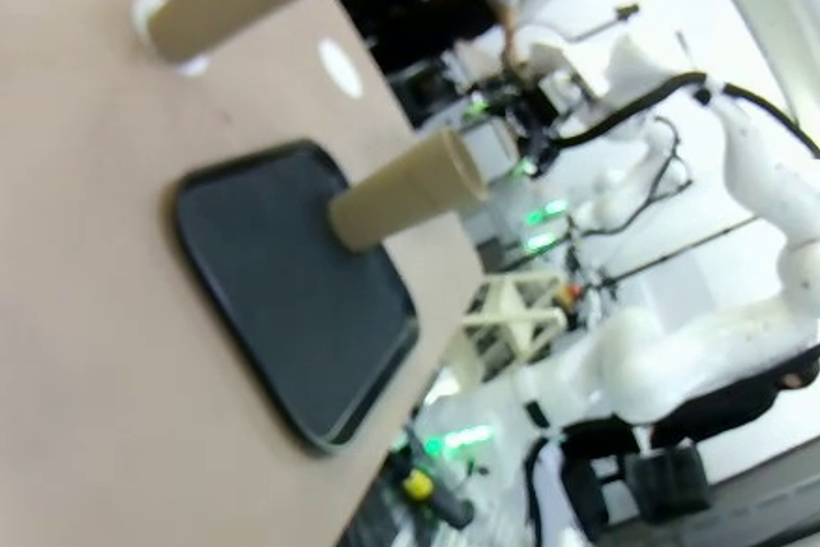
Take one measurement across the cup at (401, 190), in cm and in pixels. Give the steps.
True span ≈ 7.1 cm
Endpoints: (387, 163), (418, 224)
Span in the image = √((418 − 387)² + (224 − 163)²) = 68 px
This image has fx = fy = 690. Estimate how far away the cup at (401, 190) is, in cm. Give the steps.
Depth = focal length × true span ÷ span in the image = 690 × 7.1 ÷ 68 = 72.0 cm
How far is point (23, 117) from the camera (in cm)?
39.7
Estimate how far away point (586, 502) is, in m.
3.152
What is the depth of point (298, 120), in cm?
76.4
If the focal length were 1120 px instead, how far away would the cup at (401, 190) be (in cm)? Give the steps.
Depth = focal length × true span ÷ span in the image = 1120 × 7.1 ÷ 68 = 116.9 cm
